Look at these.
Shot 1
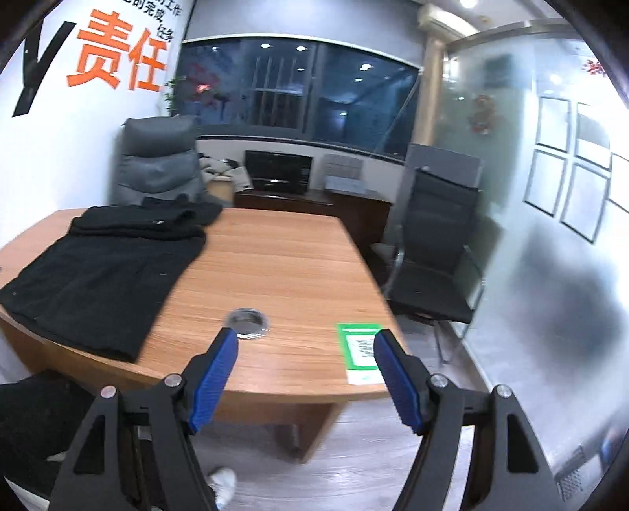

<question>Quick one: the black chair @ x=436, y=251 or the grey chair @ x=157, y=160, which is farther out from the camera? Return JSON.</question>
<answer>{"result": "black chair"}</answer>
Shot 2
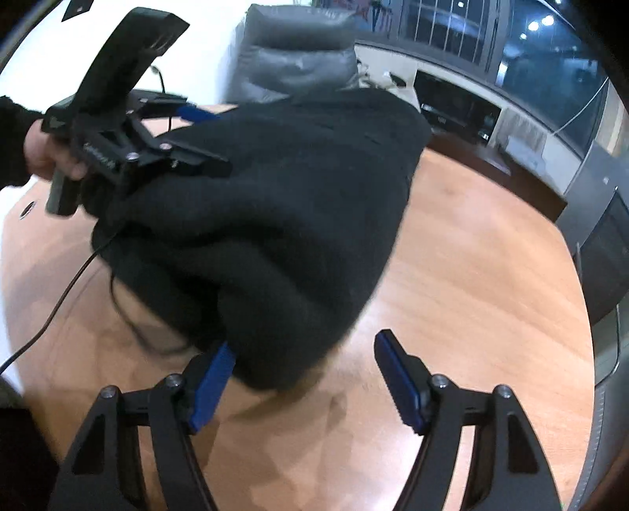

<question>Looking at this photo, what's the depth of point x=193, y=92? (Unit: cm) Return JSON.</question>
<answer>{"result_cm": 85}</answer>
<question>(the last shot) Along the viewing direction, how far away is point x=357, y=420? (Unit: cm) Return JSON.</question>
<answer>{"result_cm": 14}</answer>
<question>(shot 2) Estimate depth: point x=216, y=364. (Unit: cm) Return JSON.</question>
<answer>{"result_cm": 9}</answer>
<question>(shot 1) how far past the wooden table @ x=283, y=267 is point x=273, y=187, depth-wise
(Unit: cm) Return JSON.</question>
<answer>{"result_cm": 135}</answer>
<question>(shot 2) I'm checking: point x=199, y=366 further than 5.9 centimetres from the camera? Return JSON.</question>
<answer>{"result": true}</answer>
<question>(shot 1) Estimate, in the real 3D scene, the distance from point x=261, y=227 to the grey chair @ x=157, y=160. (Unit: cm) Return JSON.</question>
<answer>{"result_cm": 109}</answer>
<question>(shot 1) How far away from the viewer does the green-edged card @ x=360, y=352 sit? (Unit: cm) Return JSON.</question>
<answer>{"result_cm": 36}</answer>
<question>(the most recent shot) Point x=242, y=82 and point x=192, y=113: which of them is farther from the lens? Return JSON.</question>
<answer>{"result": "point x=242, y=82"}</answer>
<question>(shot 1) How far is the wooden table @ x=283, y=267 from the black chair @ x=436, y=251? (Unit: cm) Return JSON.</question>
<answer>{"result_cm": 129}</answer>
